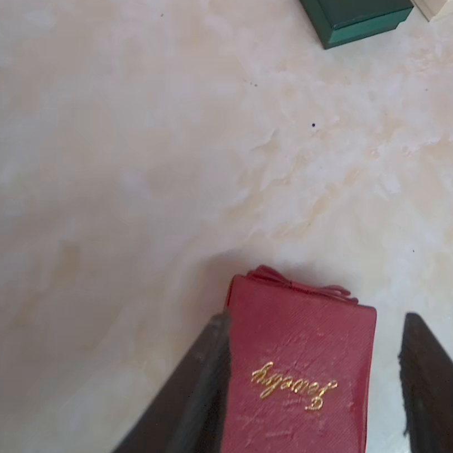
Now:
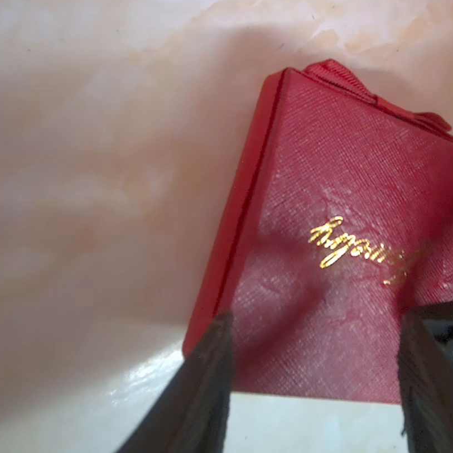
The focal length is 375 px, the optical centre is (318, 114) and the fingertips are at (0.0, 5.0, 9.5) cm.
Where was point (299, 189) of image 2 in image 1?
[243, 348]
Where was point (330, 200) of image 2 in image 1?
[265, 352]
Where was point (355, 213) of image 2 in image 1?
[282, 360]
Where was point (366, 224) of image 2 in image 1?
[290, 367]
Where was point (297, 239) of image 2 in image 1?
[244, 380]
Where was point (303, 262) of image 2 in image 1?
[249, 395]
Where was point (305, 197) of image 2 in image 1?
[247, 352]
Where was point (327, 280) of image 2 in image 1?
[266, 407]
